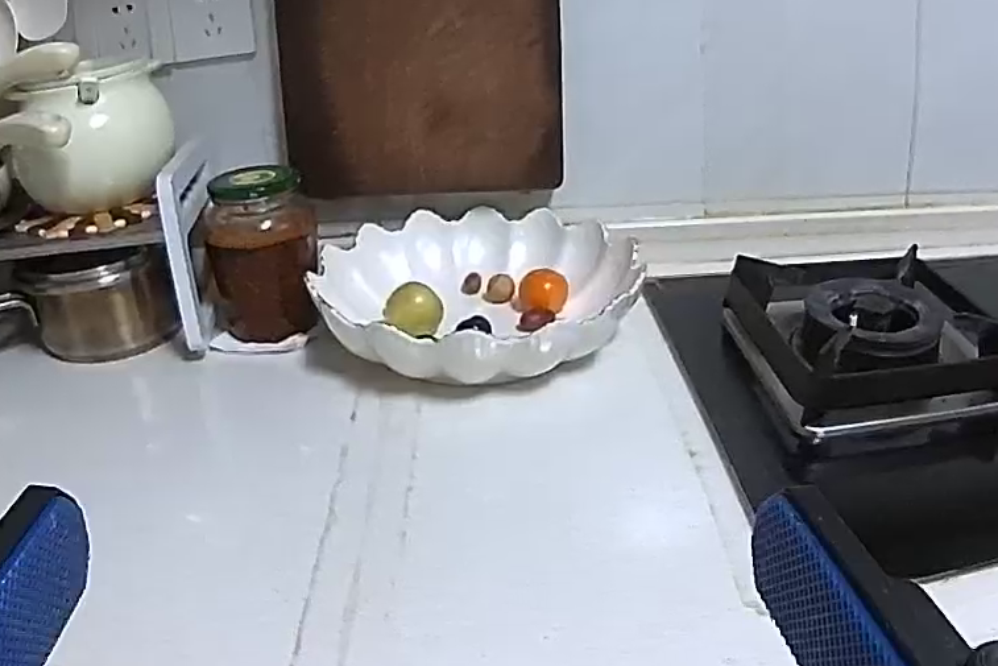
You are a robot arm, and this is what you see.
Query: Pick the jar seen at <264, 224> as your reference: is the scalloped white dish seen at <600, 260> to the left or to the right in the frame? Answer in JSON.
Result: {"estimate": "right"}
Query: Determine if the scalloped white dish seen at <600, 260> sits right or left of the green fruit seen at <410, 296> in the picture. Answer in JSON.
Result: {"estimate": "right"}
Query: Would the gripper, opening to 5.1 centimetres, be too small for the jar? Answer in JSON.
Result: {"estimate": true}
